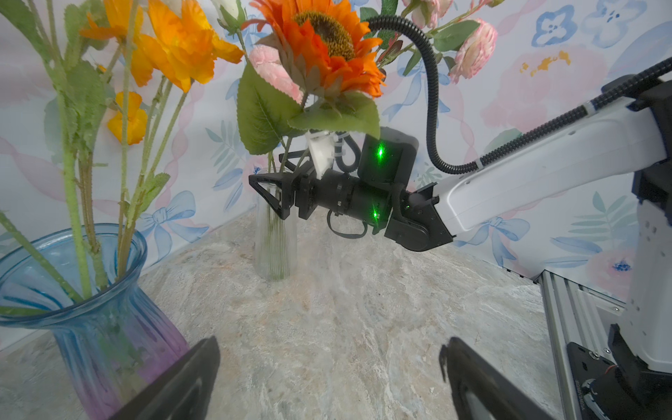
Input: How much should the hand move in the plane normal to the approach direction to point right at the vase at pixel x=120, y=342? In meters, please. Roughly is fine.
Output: left: 0.21, then down: 0.12
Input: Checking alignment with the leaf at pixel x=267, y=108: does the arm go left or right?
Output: left
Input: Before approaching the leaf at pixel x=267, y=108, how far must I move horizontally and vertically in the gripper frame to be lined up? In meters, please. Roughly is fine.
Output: left: 0.06, then up: 0.07
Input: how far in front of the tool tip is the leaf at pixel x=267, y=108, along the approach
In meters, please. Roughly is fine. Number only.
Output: 0.19
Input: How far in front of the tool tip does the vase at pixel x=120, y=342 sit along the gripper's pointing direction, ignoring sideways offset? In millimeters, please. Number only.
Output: 97
